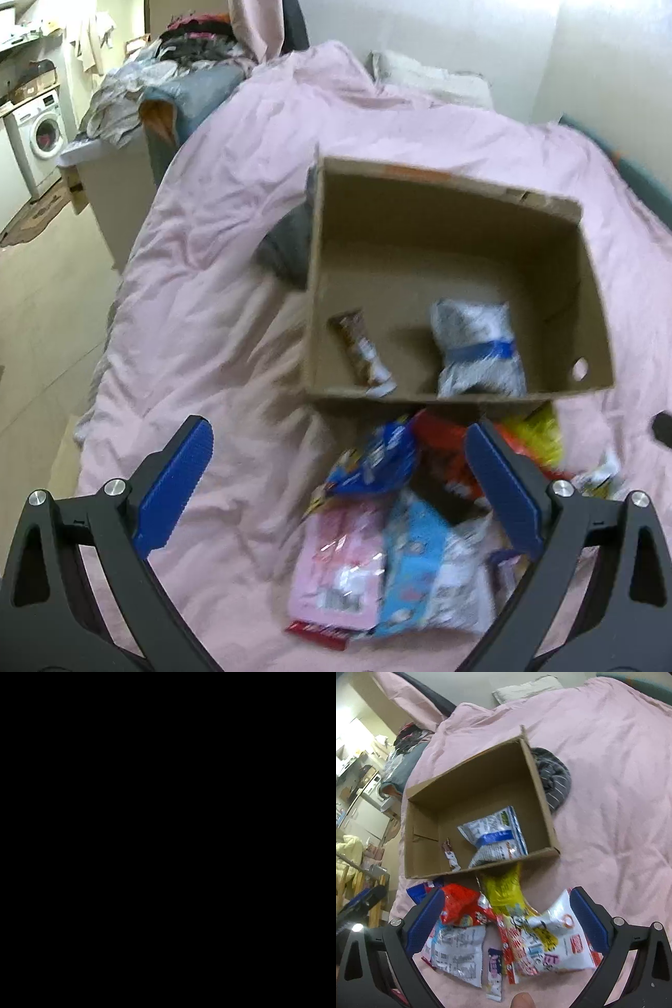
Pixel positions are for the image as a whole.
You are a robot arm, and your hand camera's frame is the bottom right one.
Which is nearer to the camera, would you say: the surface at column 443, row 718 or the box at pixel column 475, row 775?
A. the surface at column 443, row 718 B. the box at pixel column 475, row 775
B
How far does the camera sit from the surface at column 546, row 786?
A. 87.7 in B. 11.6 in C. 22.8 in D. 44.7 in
B
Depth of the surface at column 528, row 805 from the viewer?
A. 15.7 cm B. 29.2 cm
B
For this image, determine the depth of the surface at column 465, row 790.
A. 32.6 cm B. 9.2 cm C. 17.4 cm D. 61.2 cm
A
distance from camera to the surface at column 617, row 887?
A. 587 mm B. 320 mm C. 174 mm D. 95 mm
C
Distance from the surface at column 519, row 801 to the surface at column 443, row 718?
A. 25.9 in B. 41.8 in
B
